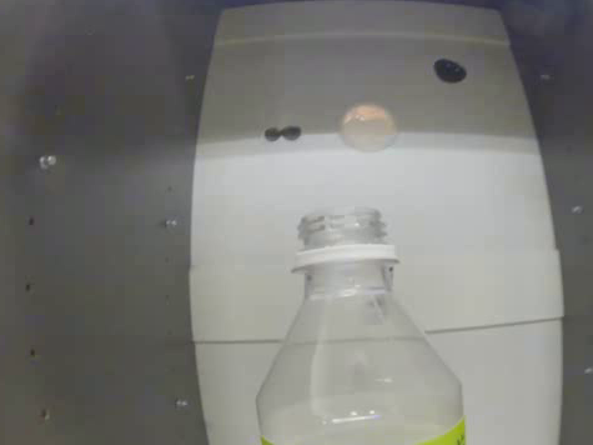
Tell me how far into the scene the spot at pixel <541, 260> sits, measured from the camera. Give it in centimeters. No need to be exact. 33 cm
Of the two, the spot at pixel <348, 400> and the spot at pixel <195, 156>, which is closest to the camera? the spot at pixel <348, 400>
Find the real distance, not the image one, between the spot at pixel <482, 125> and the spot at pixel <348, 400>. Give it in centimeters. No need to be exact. 39 cm
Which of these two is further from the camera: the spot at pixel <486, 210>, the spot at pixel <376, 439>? the spot at pixel <486, 210>
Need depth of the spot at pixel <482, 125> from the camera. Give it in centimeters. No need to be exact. 38 cm
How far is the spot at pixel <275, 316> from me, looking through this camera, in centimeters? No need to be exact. 36 cm
